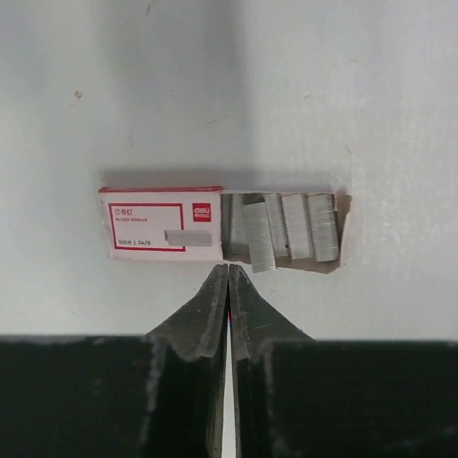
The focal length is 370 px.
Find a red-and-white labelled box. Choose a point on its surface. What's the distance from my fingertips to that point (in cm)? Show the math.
Where the fingertips would meet: pixel (228, 273), depth ≈ 14.9 cm
Red-and-white labelled box: pixel (161, 224), depth ≈ 19.5 cm
Forward = object depth - fingertip depth = 19.5 - 14.9 = 4.6 cm
Right of the fingertips ≈ -3.5 cm
Down from the fingertips ≈ -2.0 cm
Total distance = sqrt(forward^2 + right^2 + down^2) = sqrt(4.6^2 + (-3.5)^2 + (-2.0)^2) = 6.1 cm
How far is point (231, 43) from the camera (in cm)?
17.5
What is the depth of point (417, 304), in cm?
19.6
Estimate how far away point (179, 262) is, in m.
0.21
